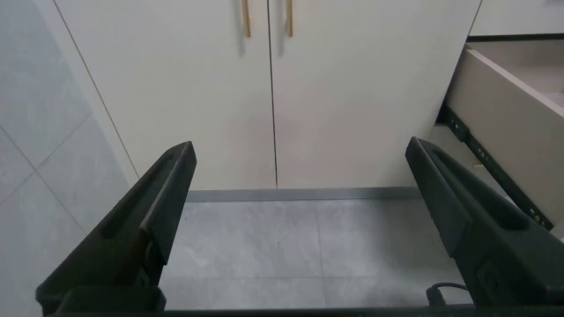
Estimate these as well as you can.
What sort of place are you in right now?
I'm in a room with a grey tiled floor, facing pale built-in cabinets.
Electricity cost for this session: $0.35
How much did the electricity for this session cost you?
The electricity for this session cost $0.35.
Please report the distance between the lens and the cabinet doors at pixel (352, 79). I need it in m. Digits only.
0.659
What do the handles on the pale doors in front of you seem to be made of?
Gold-coloured metal, possibly brass
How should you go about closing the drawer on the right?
Push its front gently and evenly
